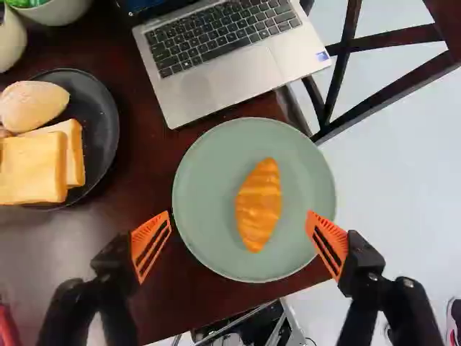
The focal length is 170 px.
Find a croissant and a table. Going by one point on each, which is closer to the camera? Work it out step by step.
Croissant: pixel (259, 205), depth: about 23.3 cm
Table: pixel (176, 303), depth: about 26.3 cm
Compare the depths: 23.3 < 26.3
Closer: croissant
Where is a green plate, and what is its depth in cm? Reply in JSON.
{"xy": [205, 159], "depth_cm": 27.8}
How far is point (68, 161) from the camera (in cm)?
27.0
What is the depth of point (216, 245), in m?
0.265
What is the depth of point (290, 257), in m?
0.256
